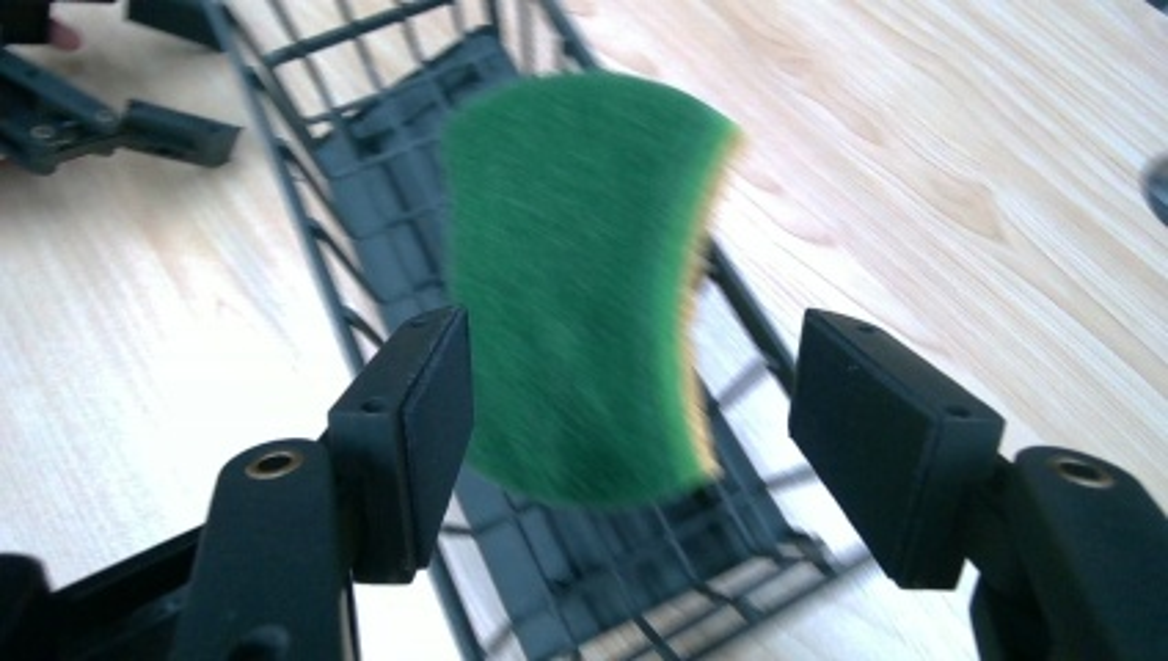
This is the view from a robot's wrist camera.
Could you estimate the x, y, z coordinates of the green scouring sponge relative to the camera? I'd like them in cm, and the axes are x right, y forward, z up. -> (0.1, 13.4, 3.9)
